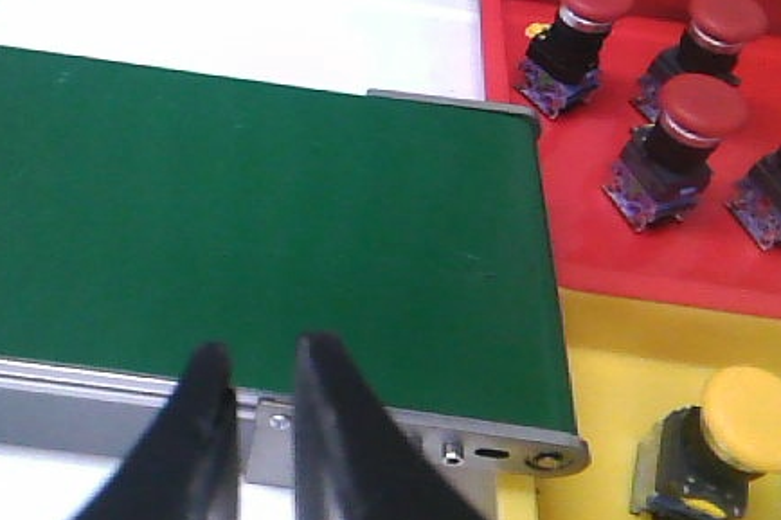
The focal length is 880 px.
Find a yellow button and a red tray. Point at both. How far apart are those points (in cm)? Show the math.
Yellow button: pixel (760, 427), depth ≈ 29.8 cm
Red tray: pixel (700, 261), depth ≈ 43.7 cm
Gap in the image plane ≈ 6.3 cm
Depth gap = 43.7 − 29.8 = 13.9 cm
Total distance = √(gap in the image plane² + depth gap²) = √(6.3² + 13.9²) = 15.3 cm
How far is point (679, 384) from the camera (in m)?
0.392
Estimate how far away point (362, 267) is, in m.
0.339
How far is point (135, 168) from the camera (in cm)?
36.1
